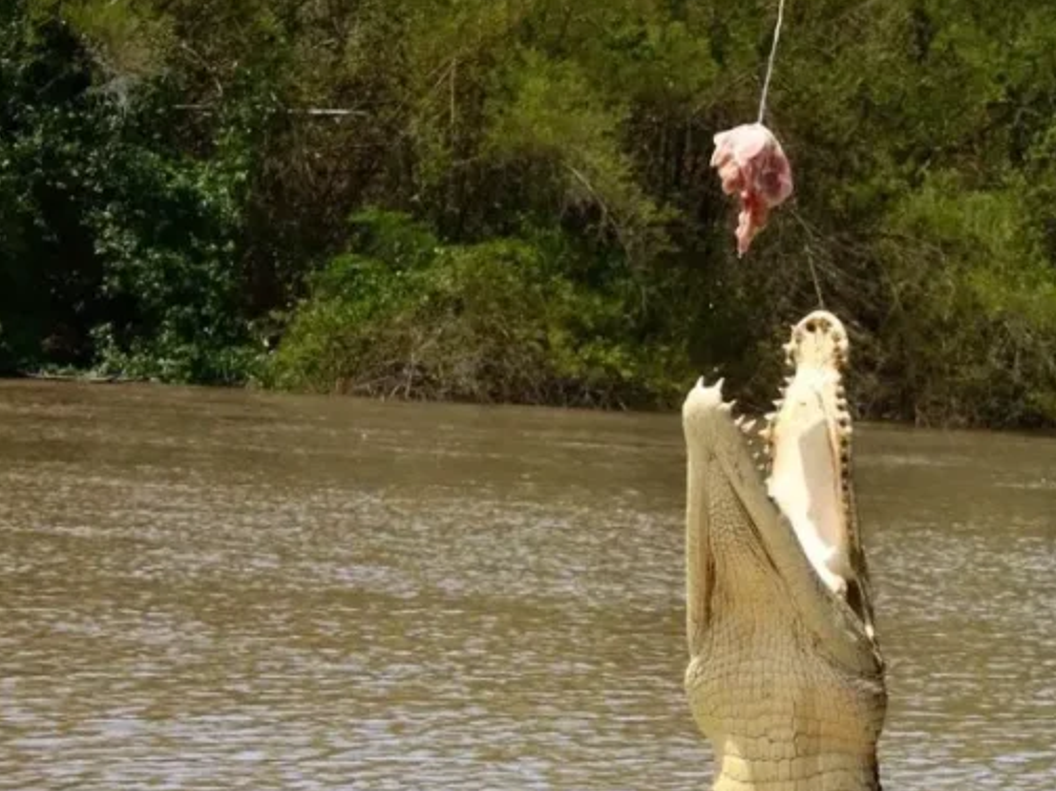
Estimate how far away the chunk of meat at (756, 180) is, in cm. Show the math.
Edge pixels: (715, 134), (750, 248)
Real span ≈ 17.0 cm
Apparent span = √((750 - 715)² + (248 - 134)²) = 119 px
Focal length ≈ 2900 px
Depth = focal length · real span / apparent span = 2900 · 17.0 / 119 = 414.3 cm
